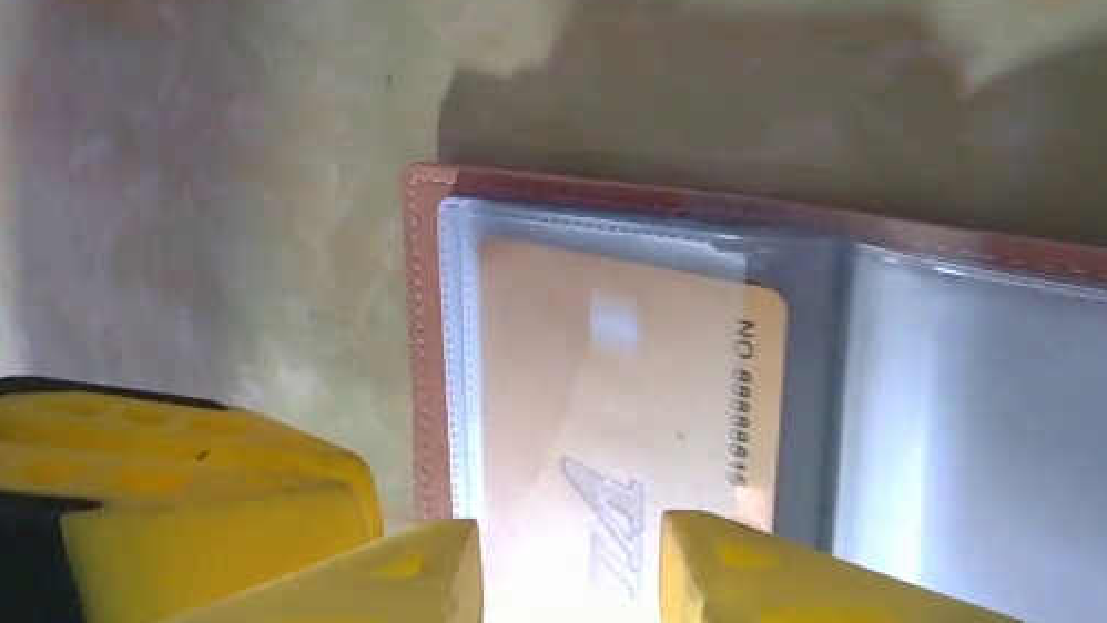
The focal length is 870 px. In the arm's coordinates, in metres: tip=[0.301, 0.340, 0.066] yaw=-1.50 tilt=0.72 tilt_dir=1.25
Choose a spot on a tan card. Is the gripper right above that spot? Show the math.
Tan card: pixel (628, 373)
Going straight down, the gripper lands at: (734, 438)
Error right in the image ≈ -0.018 m
Error up in the image ≈ 0.006 m
Image right, in the arm's axes = (cos(yaw), sin(yaw)) = (cos(-1.50), sin(-1.50)) = (0.071, -0.997)
Image up, in the arm's axes = (-sin(yaw), cos(yaw)) = (0.997, 0.071)
Move = error right * image right + error up * image up = -0.018 * (0.071, -0.997) + 0.006 * (0.997, 0.071) = (0.005, 0.018) m
Goal = tip + move = (0.301, 0.340) + (0.005, 0.018) = (0.306, 0.358) m
Distance to move = sqrt(0.005^2 + 0.018^2) = 0.019 m
Lined up (within 0.02 m)? 0.019 < 0.02, so yes
